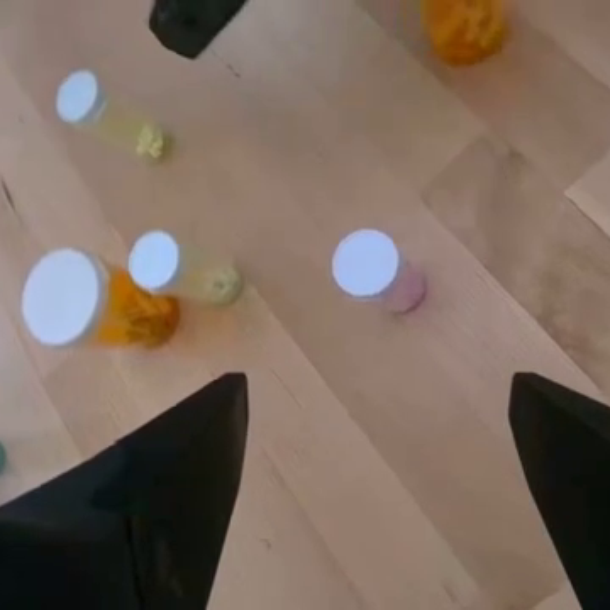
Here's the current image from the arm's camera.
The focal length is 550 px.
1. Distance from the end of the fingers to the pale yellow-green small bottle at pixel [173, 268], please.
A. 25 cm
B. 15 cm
B
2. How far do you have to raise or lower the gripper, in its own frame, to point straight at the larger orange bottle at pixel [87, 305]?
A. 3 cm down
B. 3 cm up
A
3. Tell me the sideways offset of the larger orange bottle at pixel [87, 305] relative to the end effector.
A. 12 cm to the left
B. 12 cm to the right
A
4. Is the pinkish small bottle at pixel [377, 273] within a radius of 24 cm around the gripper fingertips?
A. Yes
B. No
A
